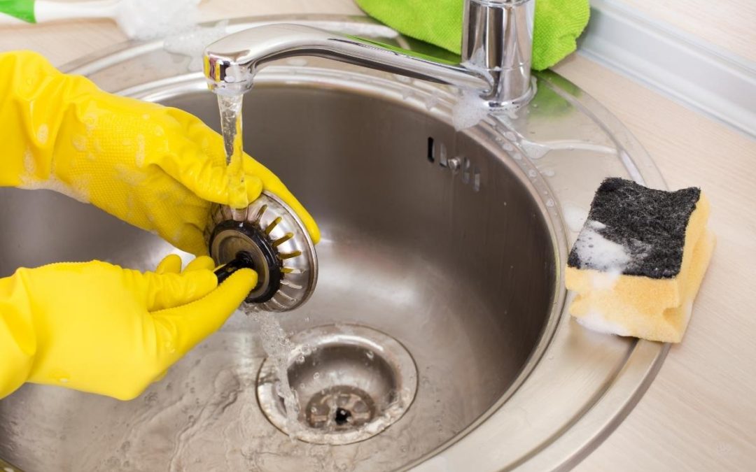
What's the drain opening at (341, 384)'s width? Reply in plain English.
The true width of the drain opening at (341, 384) is 11.7 centimeters.
In the real world, how wide is the cleaning sponge at (640, 261)? Reply in plain English.
The real-world width of the cleaning sponge at (640, 261) is close to 7.1 centimeters.
Check whether the width of the sink strainer basket at (265, 251) is under 3.5 centimeters. (yes/no)
no
What width must the gripper clear to close on the black scouring pad at (641, 226)? Reply in plain English.
The width across the black scouring pad at (641, 226) works out to 5.4 centimeters.
Tell me the distance from the viewpoint to the black scouring pad at (641, 226). Reply in plain English.
The black scouring pad at (641, 226) sits 70.8 centimeters from the camera.
